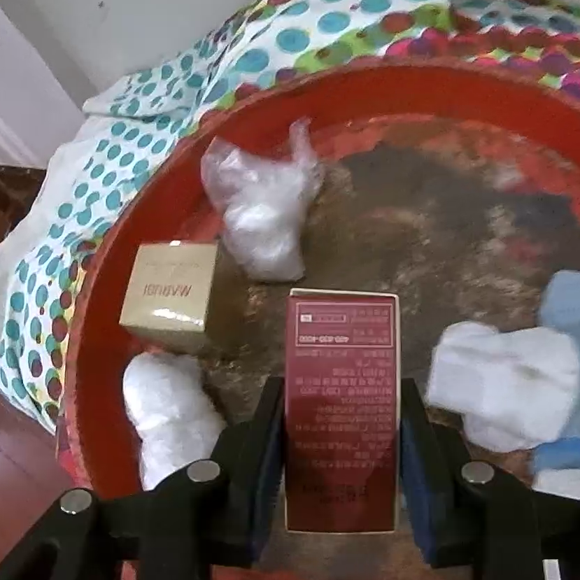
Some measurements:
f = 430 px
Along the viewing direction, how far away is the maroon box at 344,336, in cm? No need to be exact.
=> Approximately 11cm.
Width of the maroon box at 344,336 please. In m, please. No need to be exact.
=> Approximately 0.03m.
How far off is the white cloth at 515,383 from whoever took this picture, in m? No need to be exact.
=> Approximately 0.14m.
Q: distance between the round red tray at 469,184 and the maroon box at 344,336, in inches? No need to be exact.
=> Approximately 6in.
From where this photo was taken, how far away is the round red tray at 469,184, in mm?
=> Approximately 232mm.
